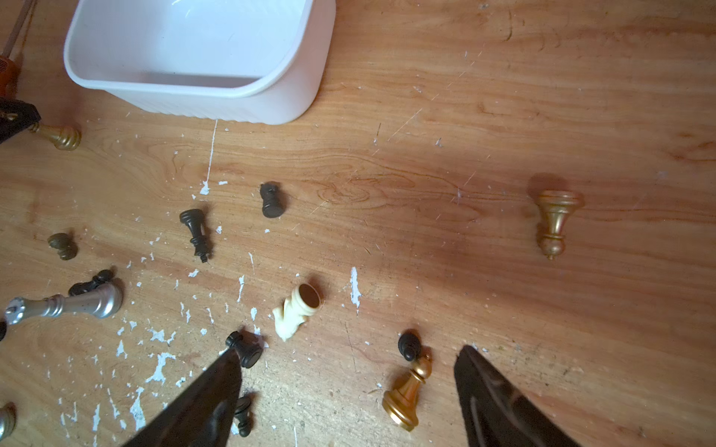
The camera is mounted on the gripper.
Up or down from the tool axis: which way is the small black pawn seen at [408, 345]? The gripper should go down.
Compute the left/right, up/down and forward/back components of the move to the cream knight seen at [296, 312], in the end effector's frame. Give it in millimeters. It's 42 mm left, 56 mm down and 77 mm forward in the gripper's frame.
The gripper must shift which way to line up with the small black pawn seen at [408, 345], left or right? Should be right.
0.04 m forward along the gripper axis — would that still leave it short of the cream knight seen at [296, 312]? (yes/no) yes
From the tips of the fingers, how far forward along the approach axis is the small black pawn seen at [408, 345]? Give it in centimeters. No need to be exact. About 6 cm along the axis.
